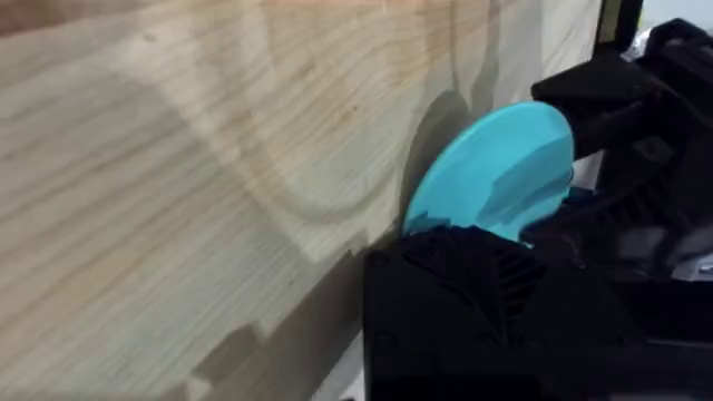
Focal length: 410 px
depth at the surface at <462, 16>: 20.5 cm.
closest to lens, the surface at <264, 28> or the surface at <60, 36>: The surface at <60, 36>.
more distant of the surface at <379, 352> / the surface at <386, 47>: The surface at <386, 47>.
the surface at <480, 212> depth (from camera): 20.0 cm.
